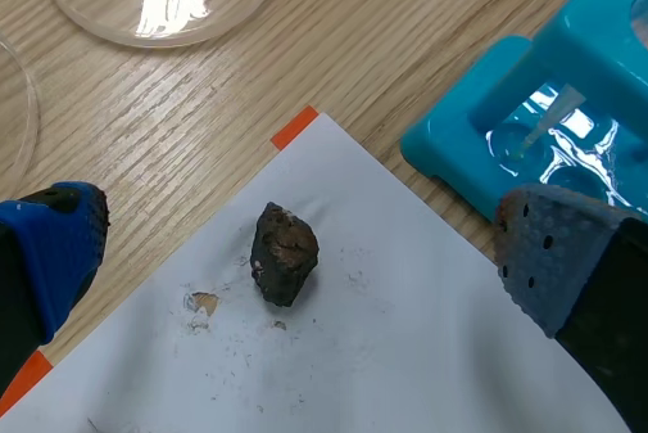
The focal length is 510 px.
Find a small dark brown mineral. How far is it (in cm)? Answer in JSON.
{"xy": [285, 253], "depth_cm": 13.7}
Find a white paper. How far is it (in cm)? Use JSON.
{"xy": [381, 400], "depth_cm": 14.5}
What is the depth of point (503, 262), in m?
0.111
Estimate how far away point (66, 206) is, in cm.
9.4
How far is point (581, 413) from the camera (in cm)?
14.6
